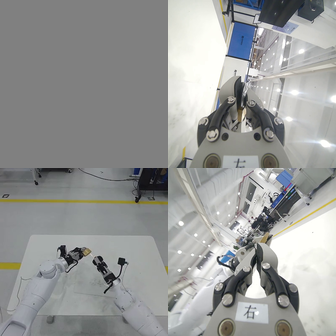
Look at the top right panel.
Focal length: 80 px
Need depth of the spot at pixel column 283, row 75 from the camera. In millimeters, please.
That's 8331 millimeters.
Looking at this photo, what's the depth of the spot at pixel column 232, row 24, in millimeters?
I'd say 3019 millimeters.
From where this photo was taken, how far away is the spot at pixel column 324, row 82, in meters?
5.519 meters.
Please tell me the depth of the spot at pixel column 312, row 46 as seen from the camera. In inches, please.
Approximately 223.0 inches.
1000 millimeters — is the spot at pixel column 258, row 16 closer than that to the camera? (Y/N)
N.
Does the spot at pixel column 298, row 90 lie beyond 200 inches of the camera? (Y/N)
Y.
